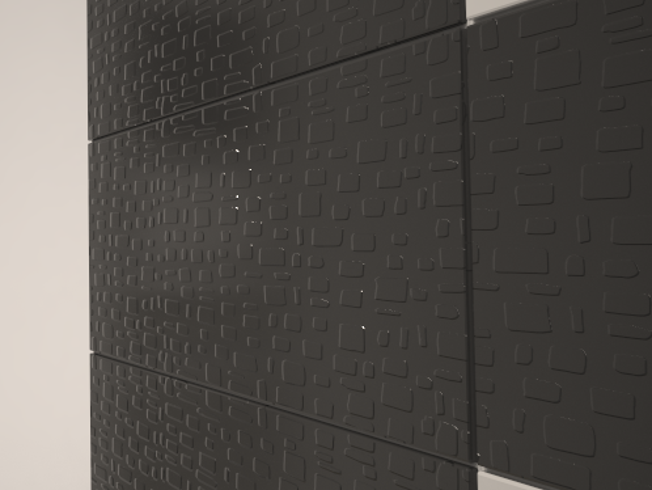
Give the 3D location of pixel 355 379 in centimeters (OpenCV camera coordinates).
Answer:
(2, 10, 88)

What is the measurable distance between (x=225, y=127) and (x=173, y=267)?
0.21 m

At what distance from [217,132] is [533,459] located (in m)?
0.54

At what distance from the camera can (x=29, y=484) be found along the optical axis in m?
5.64

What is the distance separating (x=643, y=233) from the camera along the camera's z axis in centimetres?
60

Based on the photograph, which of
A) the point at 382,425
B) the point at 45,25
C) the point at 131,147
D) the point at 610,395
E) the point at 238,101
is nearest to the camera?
the point at 610,395

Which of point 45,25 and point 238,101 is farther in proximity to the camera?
point 45,25

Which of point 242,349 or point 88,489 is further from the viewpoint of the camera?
point 88,489

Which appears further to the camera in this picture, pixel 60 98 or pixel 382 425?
pixel 60 98

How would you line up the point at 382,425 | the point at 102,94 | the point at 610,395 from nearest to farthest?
the point at 610,395, the point at 382,425, the point at 102,94

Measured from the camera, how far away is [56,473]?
5.70 meters

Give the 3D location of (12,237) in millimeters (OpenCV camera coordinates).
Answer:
(-1535, -34, 5598)

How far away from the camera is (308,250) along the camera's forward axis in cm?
95

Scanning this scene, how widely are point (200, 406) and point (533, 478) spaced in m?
0.54

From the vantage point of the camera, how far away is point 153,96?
4.23ft

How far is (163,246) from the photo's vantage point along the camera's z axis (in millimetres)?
1266

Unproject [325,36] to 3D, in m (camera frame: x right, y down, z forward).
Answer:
(0.00, -0.17, 0.91)

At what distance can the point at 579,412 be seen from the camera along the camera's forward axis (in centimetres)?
65

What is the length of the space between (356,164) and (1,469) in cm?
510

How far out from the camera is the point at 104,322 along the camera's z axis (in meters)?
1.48

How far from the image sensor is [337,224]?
0.90 meters

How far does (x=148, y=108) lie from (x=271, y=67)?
0.34 meters

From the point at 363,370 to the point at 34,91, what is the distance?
507cm
